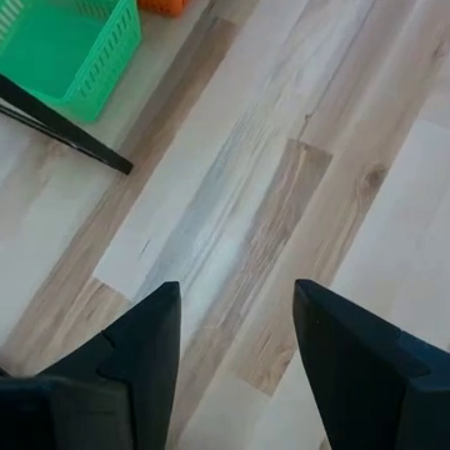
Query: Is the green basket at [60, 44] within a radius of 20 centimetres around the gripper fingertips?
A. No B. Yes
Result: A
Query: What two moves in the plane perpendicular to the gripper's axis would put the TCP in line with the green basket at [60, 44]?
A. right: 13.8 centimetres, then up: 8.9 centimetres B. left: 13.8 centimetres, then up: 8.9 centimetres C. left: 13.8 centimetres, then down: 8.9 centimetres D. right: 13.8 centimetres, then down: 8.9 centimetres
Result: B
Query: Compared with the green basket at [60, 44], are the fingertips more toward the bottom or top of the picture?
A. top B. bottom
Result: B
